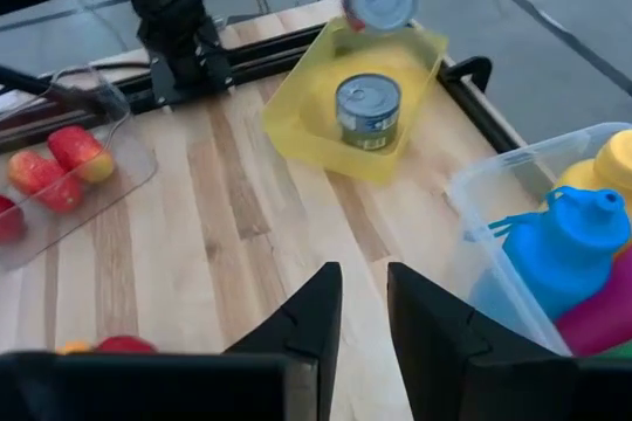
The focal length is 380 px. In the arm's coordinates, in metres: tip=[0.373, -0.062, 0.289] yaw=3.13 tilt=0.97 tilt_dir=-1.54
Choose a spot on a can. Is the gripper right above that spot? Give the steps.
Can: at (368, 94)
Going straight down, the gripper lands at: (362, 417)
Error right in the picture ≈ 0.025 m
Error up in the picture ≈ 0.370 m
Picture right, in the arm's axes = (cos(yaw), sin(yaw)) = (cos(3.13), sin(3.13)) = (-1.000, 0.012)
Picture up, in the arm's axes = (-sin(yaw), cos(yaw)) = (-0.012, -1.000)
Move = error right × picture right + error up × picture up = 0.025 × (-1.000, 0.012) + 0.370 × (-0.012, -1.000) = (-0.029, -0.370) m
Goal = tip + move = (0.373, -0.062) + (-0.029, -0.370) = (0.344, -0.432) m
Length of the move = √((-0.029)² + (-0.370)²) = 0.371 m
Lined up (within 0.02 m)? 0.371 ≥ 0.02, so no
